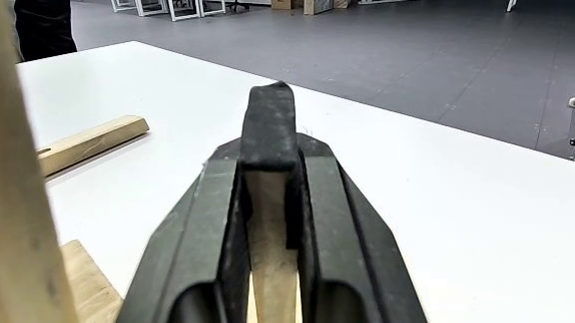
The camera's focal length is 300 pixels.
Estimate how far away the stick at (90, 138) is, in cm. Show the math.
Physical size ≈ 2.9 cm
Endpoints: (87, 130), (97, 153)
Size in the image = sqrt((97 - 87)^2 + (153 - 130)^2) = 25 px
Depth = focal length * physical size / size in the image = 300 * 2.9 / 25 = 34.8 cm
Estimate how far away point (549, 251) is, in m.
0.21
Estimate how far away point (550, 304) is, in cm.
17.5
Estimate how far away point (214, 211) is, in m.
0.06
